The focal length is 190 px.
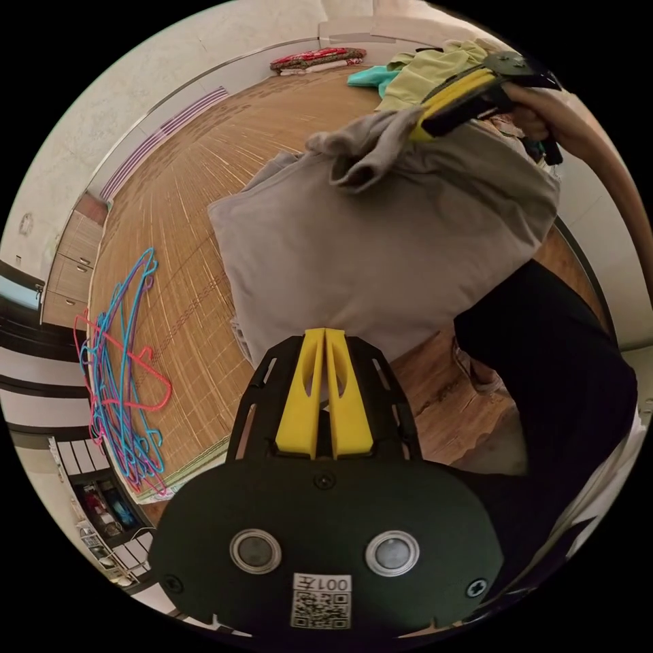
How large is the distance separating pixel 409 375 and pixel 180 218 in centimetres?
84.7

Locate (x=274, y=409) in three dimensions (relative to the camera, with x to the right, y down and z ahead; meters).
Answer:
(-0.023, 0.032, 0.072)

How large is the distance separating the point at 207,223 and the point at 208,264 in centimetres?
9.4

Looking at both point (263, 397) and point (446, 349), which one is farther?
point (446, 349)

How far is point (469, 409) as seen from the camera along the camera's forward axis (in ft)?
2.043

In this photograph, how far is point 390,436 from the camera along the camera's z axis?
6.3 centimetres

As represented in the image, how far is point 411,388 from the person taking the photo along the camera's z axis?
68.5 cm

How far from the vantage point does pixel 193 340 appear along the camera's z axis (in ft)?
0.732

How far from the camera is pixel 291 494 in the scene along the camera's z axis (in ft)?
0.136

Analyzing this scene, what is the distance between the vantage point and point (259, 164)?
0.893 ft

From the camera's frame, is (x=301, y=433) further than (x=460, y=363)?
No

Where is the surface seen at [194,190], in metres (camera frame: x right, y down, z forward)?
(-0.311, -0.322, 0.301)

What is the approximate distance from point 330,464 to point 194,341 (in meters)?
0.254

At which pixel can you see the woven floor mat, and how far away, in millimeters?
(190, 204), 291 millimeters

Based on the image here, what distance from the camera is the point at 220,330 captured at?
0.216 meters

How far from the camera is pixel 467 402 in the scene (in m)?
0.630

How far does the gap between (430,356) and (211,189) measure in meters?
0.853

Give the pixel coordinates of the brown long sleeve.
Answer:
(381, 259)

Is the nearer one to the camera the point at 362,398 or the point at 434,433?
the point at 362,398
